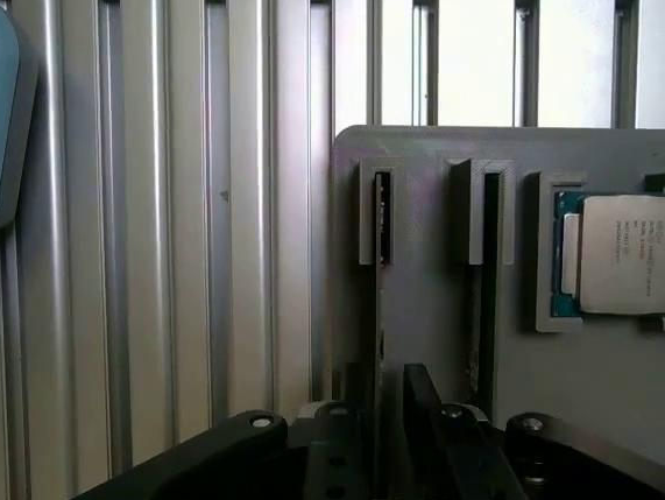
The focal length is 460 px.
1. Point to a grey holder, then give the depth in inches.
(430,155), 6.8 in
2. What depth would a depth sensor at the camera report for point (306,148)?
~7.1 in
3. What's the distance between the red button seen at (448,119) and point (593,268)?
not visible
4. depth from camera for point (398,375)
~6.9 in
